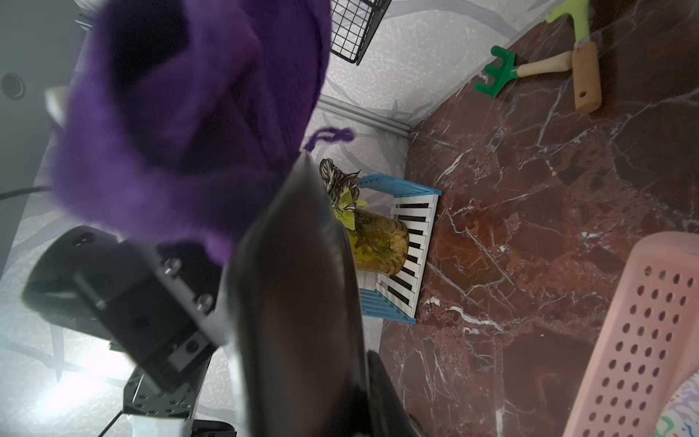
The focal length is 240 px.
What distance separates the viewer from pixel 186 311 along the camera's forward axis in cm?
11.9

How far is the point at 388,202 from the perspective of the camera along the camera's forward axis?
0.787m

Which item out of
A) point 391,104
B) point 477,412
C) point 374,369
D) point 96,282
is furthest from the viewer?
point 391,104

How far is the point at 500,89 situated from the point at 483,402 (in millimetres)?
499

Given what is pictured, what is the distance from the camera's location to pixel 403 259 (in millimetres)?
634

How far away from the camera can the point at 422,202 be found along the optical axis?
0.609 meters

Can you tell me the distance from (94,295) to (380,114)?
0.815 m

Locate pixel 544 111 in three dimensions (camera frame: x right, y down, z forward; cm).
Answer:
(30.6, -15.2, 37.0)

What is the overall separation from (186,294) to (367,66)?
665 mm

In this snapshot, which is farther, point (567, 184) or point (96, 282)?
point (567, 184)

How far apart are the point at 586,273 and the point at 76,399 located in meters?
1.033

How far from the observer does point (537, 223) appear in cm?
34.8

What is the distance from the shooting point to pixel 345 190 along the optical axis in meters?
0.536

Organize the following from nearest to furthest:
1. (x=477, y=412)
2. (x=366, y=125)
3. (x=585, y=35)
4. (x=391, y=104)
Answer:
1. (x=585, y=35)
2. (x=477, y=412)
3. (x=391, y=104)
4. (x=366, y=125)

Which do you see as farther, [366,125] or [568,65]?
[366,125]

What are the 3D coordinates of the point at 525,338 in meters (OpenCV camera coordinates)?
(0.249, 0.150, 0.332)

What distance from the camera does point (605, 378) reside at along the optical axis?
7.85 inches

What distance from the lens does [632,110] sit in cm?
27.2

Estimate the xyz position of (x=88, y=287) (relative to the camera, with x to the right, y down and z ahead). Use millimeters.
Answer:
(-108, 27, 105)

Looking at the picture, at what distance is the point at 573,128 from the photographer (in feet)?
1.071

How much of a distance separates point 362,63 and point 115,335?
2.219 ft

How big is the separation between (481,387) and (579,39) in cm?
47.2

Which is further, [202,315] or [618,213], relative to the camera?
[618,213]
